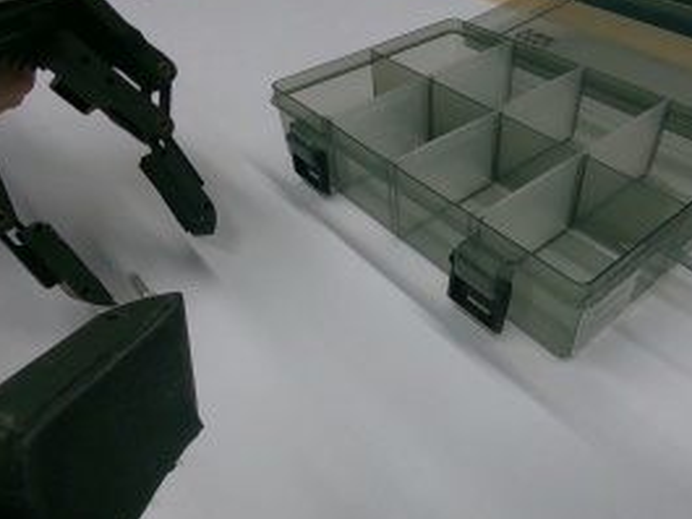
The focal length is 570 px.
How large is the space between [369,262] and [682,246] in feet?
0.415

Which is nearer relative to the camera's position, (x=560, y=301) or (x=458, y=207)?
(x=560, y=301)

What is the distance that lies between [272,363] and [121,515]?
14.5 centimetres

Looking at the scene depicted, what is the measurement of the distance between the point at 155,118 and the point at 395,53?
14.9cm

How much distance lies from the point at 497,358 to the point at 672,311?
0.075 metres

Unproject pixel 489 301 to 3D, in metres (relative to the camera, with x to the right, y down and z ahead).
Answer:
(0.053, 0.015, 0.202)

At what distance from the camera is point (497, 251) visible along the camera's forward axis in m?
0.195

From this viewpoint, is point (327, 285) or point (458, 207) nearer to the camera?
point (458, 207)

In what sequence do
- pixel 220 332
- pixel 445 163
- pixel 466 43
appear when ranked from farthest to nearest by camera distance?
pixel 466 43
pixel 445 163
pixel 220 332

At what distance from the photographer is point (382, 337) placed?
0.220 metres

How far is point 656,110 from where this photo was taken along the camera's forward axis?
24.3 centimetres

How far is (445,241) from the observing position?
0.226 metres

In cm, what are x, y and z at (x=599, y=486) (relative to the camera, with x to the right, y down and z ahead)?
(7.9, 7.1, 16.6)

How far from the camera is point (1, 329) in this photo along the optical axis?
0.248 metres

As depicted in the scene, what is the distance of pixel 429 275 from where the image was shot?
242mm

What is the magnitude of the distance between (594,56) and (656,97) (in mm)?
145

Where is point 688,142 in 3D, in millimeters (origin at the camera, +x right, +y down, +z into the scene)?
(161, -56, 250)

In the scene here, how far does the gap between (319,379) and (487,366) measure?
62 millimetres

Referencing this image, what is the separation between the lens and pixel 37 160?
34.4 cm

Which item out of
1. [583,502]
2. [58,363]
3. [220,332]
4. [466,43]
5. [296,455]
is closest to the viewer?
[58,363]

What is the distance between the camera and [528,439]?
7.12 inches

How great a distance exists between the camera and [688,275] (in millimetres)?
224

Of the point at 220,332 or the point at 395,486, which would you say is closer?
the point at 395,486
